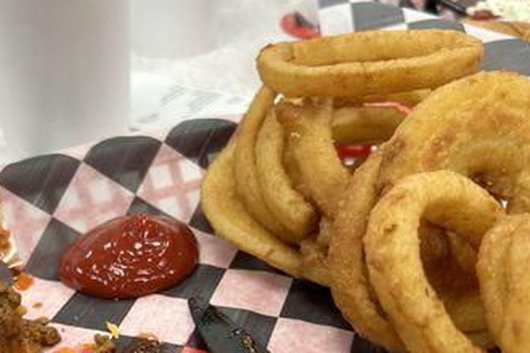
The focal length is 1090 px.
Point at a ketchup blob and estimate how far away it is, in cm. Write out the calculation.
Location: (130, 257)
Edges: (60, 271), (196, 244)
Span in the image = √((196 − 60)² + (271 − 244)²) = 139 px
Actual span ≈ 5.3 cm
Distance from the camera = focal length × actual span ÷ span in the image = 1090 × 5.3 ÷ 139 = 41.6 cm
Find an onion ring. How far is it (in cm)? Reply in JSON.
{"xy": [426, 302], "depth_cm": 30.3}
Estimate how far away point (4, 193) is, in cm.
42.9
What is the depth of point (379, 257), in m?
0.31
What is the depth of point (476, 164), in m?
0.35
